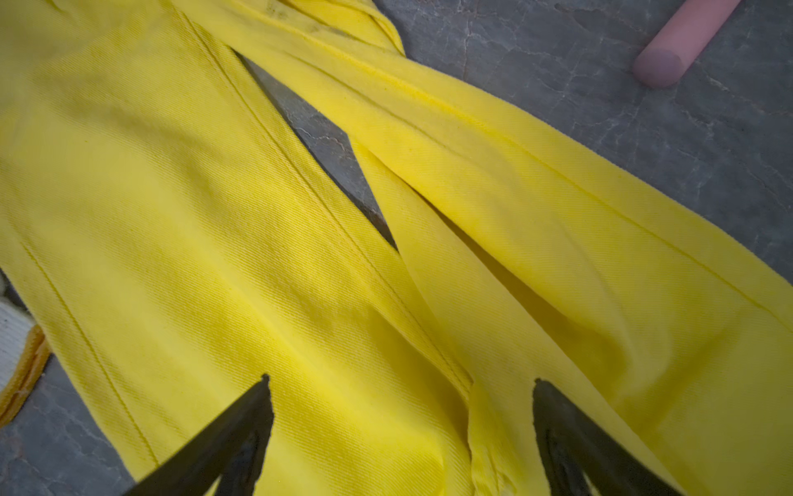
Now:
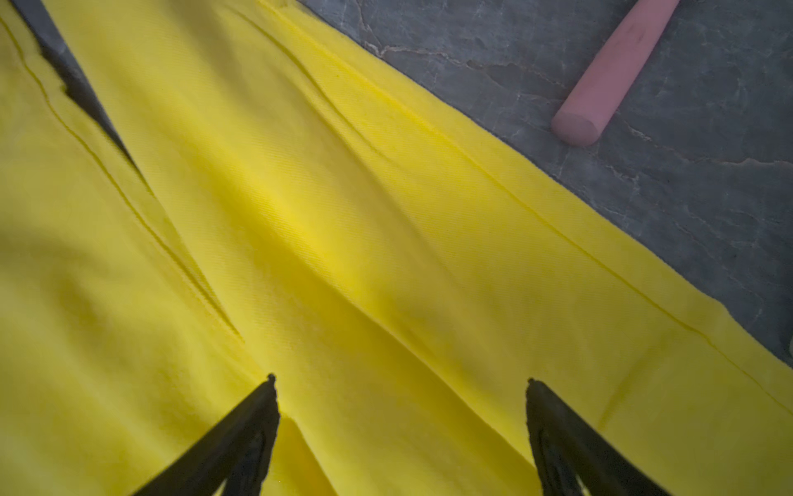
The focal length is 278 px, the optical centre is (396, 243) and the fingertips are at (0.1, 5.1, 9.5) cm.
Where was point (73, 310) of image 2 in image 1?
[196, 182]
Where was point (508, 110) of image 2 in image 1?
[590, 52]
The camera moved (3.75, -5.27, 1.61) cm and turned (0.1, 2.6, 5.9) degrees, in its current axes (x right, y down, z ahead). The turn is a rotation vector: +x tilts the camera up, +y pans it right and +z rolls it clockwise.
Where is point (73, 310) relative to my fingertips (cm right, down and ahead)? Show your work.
In image 1: (196, 182)
Lens distortion: small, but non-square pixels can throw off triangulation
Depth by eye: about 15.1 cm
Right of the camera: about -17.6 cm
Down from the camera: about 3.4 cm
Offset = (right, down, depth) - fingertips = (-17.6, 3.4, 15.1) - (0.1, 5.1, 9.5) = (-17.7, -1.7, 5.6) cm
Would closing now pinch that exact spot? no
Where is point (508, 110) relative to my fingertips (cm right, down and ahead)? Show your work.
In image 1: (590, 52)
Lens distortion: small
Corrected for the turn = (590, 52) rotated by (-0.1, -2.6, -5.9) degrees = (552, 40)
Parallax in y = 40 - 110 = -70 px
Pixels from centre = 40 - 243 = -203 px
Depth = (focal length * move down - pixels from centre * move ahead) / parallax = (278 * (-5.27) - (-203) * 1.61) / (-70) = (-1465.06 - (-326.83)) / (-70) = -1138.23 / (-70) = 16.3 cm
Right of the camera: about 6.6 cm
Down from the camera: about -7.3 cm
Offset = (right, down, depth) - fingertips = (6.6, -7.3, 16.3) - (0.1, 5.1, 9.5) = (6.5, -12.4, 6.8) cm
Would closing now pinch that exact spot? no
